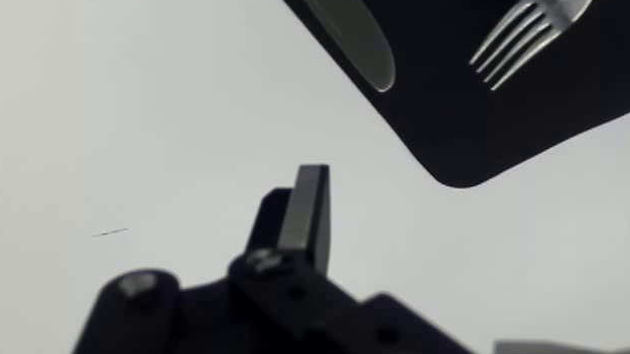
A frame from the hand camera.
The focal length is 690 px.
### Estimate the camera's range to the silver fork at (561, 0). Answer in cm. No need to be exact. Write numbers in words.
Twenty-eight centimetres

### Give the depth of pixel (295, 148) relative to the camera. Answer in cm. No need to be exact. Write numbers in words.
Thirty-five centimetres

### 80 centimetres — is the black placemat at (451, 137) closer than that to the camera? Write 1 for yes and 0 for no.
1

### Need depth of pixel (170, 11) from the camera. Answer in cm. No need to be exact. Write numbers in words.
Thirty centimetres

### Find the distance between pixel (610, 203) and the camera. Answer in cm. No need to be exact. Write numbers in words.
Thirty-six centimetres

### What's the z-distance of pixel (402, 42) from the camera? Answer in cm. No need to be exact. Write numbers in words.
Thirty centimetres

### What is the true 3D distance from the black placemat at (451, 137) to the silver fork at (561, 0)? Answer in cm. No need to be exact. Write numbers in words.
Nine centimetres

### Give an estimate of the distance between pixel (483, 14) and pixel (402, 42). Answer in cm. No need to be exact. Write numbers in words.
Four centimetres

